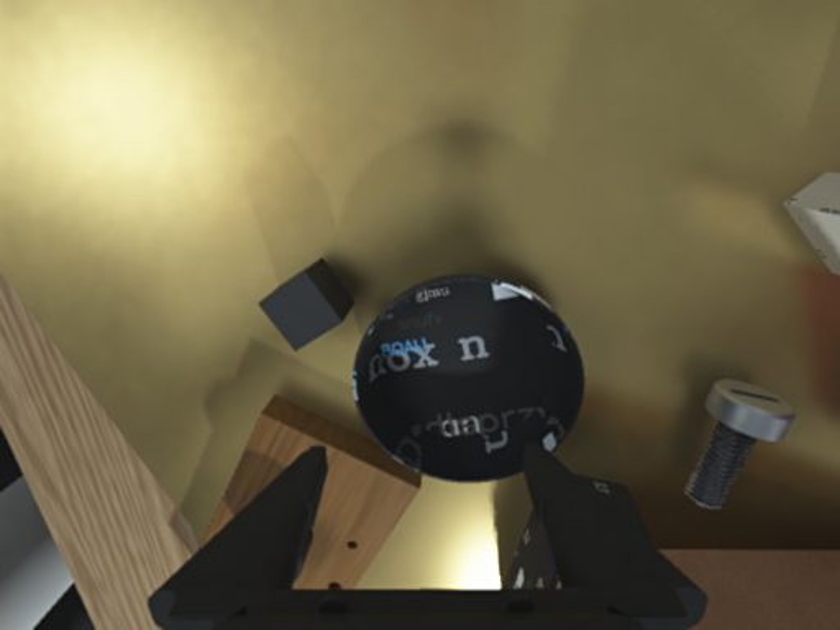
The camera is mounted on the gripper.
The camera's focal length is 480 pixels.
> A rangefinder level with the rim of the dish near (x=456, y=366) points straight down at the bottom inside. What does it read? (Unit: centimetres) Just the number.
2.3
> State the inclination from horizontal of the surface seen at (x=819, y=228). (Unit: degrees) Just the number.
90
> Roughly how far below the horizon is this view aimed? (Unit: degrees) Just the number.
69
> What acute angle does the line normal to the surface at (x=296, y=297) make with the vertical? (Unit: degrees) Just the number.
0
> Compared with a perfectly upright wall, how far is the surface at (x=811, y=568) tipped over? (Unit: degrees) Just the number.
0
